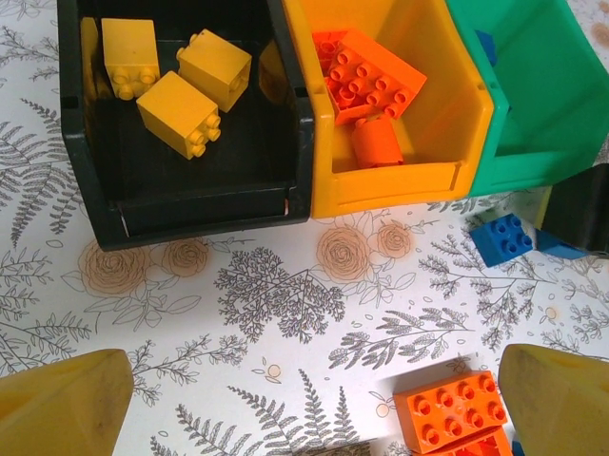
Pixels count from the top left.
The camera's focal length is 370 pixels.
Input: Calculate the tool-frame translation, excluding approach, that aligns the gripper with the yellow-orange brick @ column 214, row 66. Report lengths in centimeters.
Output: 6.5 cm to the left, 6.2 cm up
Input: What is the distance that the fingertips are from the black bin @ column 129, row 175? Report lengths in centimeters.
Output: Approx. 20.1 cm
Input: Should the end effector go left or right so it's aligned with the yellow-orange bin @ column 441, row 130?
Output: Right
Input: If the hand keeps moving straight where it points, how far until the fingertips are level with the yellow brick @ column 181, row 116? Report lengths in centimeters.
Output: Approx. 16.6 cm
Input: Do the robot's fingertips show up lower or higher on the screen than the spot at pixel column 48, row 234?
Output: Lower
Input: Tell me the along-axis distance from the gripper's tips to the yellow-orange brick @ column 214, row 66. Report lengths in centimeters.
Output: Approx. 20.1 cm
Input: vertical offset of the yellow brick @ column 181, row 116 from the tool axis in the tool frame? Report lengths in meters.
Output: 0.035 m up
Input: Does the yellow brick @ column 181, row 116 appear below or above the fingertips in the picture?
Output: Above
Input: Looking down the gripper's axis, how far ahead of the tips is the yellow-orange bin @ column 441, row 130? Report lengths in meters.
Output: Approx. 0.204 m
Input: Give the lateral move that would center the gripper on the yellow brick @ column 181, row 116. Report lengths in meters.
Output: 0.081 m to the left
